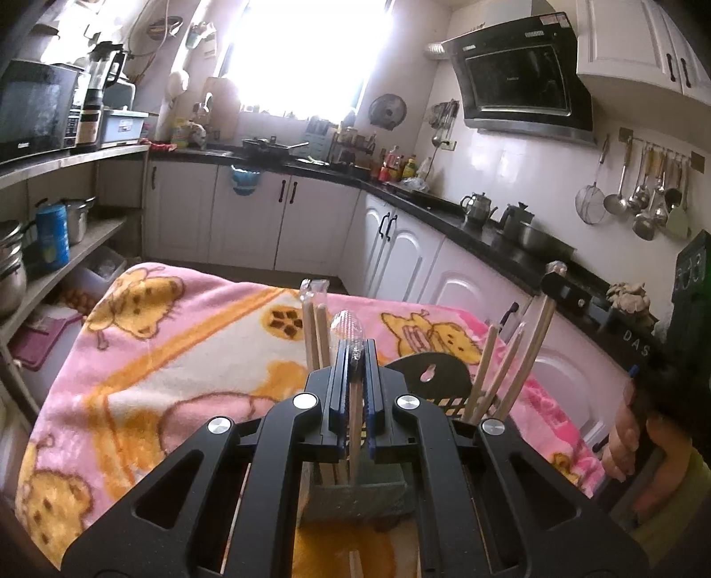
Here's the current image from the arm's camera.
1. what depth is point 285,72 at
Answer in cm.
156.0 centimetres
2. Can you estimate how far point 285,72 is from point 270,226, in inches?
49.6 inches
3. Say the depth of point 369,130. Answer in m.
1.880 metres
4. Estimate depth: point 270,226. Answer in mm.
1496 millimetres
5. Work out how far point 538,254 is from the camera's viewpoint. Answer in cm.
83.9 centimetres
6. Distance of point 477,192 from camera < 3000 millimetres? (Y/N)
Y
